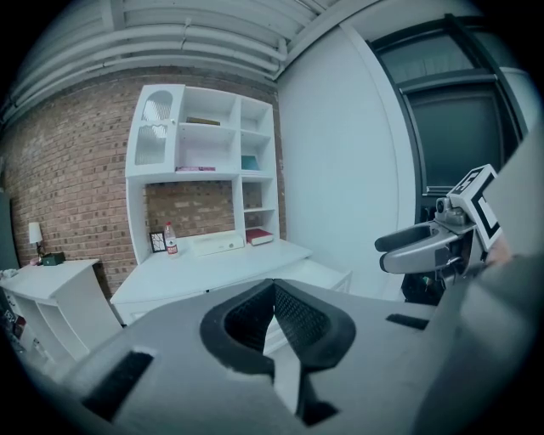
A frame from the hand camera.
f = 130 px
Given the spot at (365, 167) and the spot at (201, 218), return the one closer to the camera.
the spot at (365, 167)
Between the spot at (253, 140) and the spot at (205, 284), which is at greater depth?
the spot at (253, 140)
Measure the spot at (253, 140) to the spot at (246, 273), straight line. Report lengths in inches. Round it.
39 inches
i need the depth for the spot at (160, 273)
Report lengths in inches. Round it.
19 inches
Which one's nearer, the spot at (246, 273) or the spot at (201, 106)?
the spot at (246, 273)
